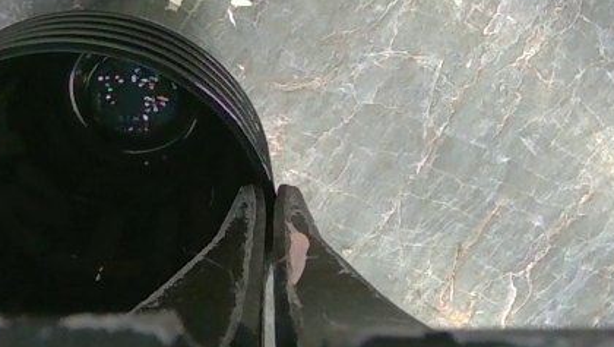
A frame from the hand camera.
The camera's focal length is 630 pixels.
Q: The spot at pixel x=277, y=227 is how far from the camera? Answer in millimetres.
A: About 117 mm
Q: How far does the camera sit from the spot at pixel x=440, y=120? Answer in millimetres.
A: About 281 mm
Q: What depth would a depth sensor at the camera report for the spot at pixel x=408, y=205? Answer in millimetres.
A: About 298 mm
Q: What's the camera's distance to the spot at pixel x=236, y=72? Answer in millimetres.
A: About 254 mm
Q: Relative to the camera, is the spot at pixel x=130, y=103 farther off than the spot at pixel x=312, y=87? (yes/no)
A: No
Q: Please give distance of the spot at pixel x=60, y=189 from the spot at pixel x=236, y=72. Answer in millimetres.
A: About 87 mm
